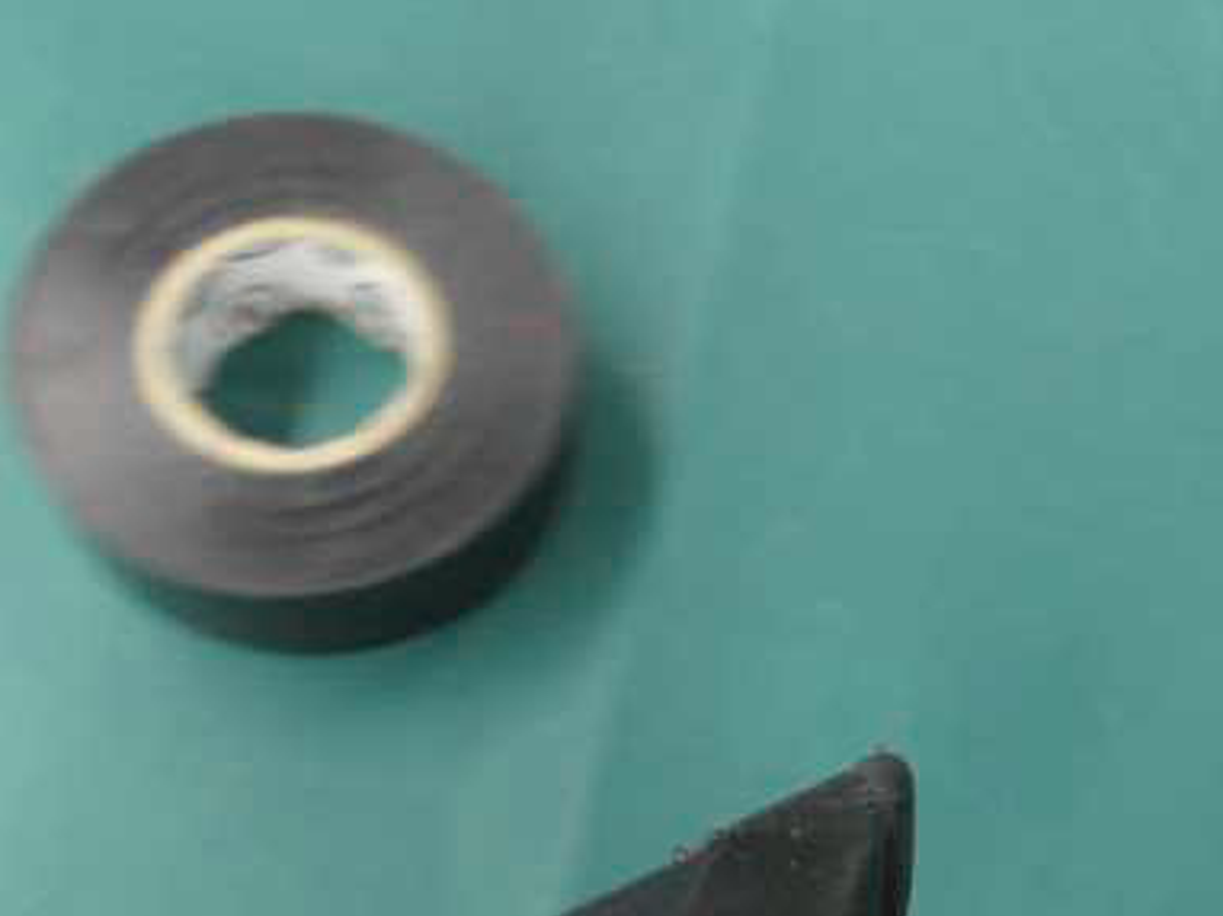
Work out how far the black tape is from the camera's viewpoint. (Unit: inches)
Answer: 9.8 inches
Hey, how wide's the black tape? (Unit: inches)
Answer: 2.7 inches
